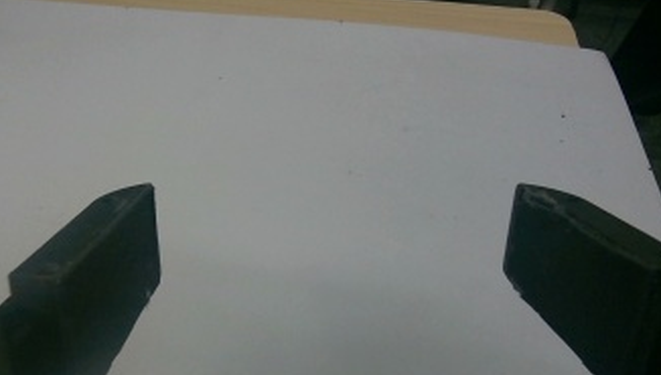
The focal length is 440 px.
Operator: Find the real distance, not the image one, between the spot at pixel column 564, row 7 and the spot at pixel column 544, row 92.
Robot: Approximately 1.55 m
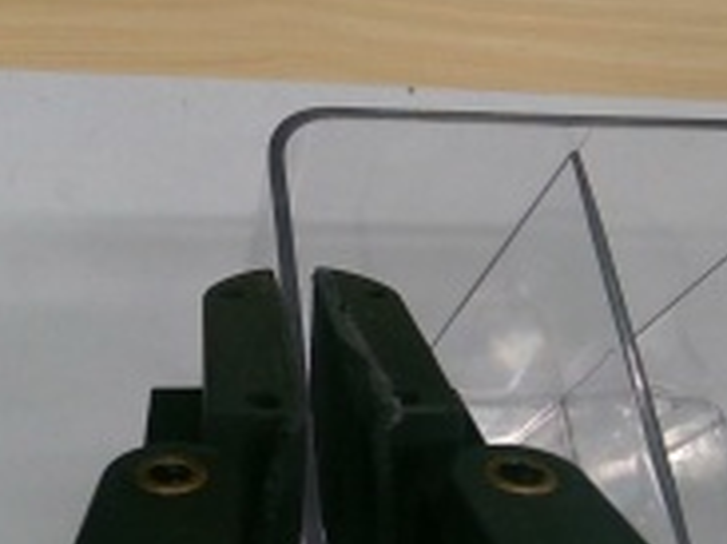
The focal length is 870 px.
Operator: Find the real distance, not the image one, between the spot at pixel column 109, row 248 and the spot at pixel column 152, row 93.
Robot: Approximately 0.05 m
